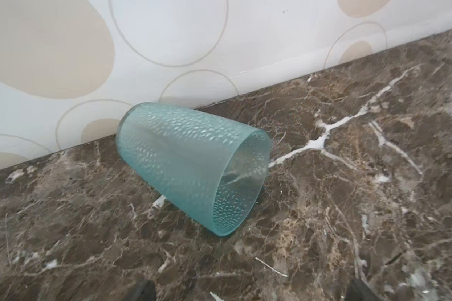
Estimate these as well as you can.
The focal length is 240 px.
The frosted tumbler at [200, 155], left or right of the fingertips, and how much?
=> left: 3.3 cm
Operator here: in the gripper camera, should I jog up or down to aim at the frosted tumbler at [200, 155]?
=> up
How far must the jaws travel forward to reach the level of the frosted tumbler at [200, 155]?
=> 8.2 cm
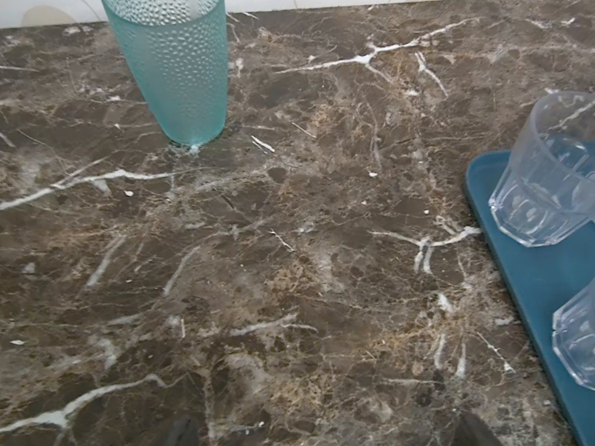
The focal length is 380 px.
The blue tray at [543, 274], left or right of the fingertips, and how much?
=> right: 17.9 cm
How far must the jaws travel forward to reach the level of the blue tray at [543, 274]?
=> 19.4 cm
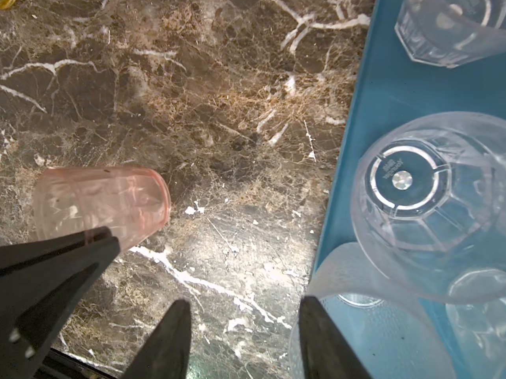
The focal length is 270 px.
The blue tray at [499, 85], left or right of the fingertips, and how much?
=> right: 17.4 cm
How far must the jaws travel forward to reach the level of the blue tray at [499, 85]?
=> 12.4 cm
